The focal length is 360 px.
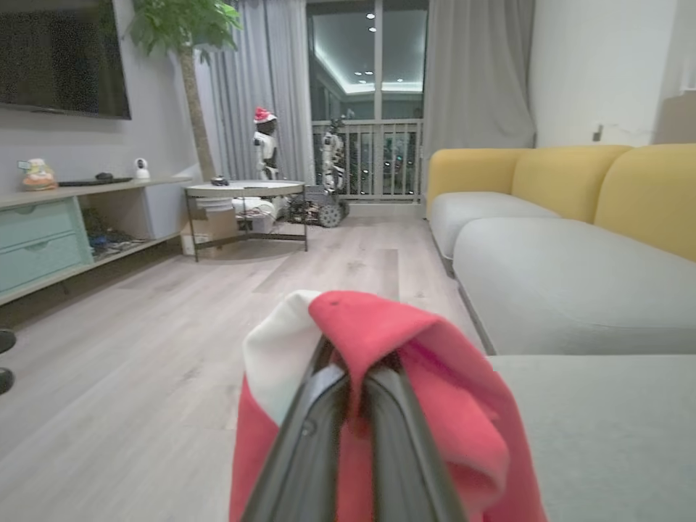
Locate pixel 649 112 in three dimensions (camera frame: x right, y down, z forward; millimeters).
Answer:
(1499, -740, 1742)

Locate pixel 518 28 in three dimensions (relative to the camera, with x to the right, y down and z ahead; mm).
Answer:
(1547, -2113, 3235)

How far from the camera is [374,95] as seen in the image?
3916 millimetres

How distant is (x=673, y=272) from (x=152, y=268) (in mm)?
2439

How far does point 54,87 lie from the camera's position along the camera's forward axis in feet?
6.136

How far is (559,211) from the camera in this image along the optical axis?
194.4 cm

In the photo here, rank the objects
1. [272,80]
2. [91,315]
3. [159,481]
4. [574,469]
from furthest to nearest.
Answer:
1. [272,80]
2. [91,315]
3. [159,481]
4. [574,469]

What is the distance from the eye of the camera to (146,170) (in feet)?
8.253

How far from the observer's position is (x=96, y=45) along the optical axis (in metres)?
2.165

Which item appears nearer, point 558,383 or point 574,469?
point 574,469

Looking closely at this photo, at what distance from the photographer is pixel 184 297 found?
178.0cm

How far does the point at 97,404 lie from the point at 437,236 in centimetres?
190.7

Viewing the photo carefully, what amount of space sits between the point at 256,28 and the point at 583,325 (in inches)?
157.30

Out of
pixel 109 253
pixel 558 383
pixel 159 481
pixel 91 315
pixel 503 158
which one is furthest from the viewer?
pixel 503 158

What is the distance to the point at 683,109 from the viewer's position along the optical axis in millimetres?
1499

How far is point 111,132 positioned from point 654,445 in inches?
114.11

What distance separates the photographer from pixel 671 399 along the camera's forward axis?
0.420 meters

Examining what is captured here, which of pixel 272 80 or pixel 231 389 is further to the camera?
pixel 272 80

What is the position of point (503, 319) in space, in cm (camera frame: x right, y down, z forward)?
(41.7, 15.7, 96.7)

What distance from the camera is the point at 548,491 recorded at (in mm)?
320

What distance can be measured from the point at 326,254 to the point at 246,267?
0.533 meters

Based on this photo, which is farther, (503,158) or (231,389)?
(503,158)

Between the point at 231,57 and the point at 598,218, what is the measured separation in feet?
11.572
